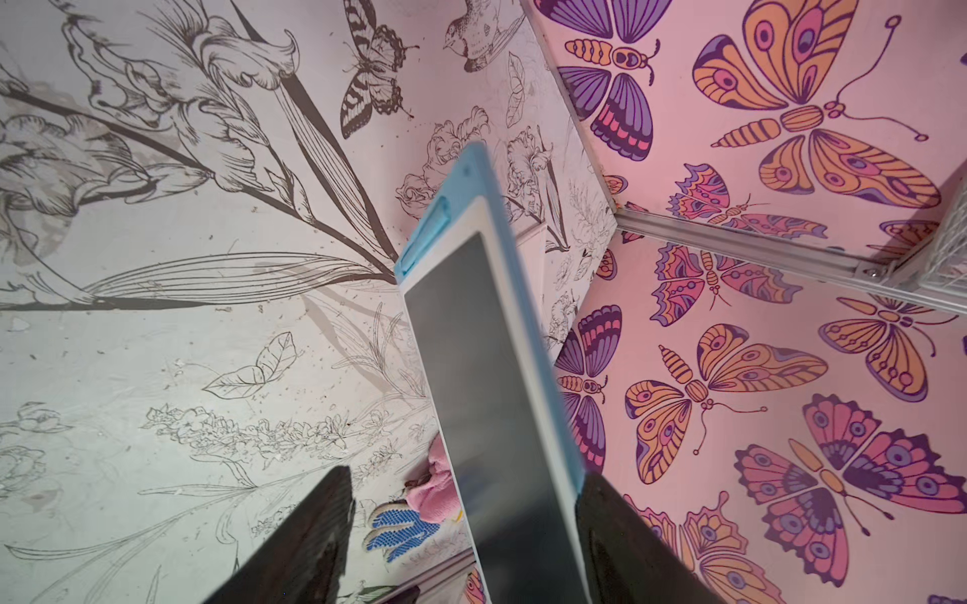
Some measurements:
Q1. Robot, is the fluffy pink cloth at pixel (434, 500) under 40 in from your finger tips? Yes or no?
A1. Yes.

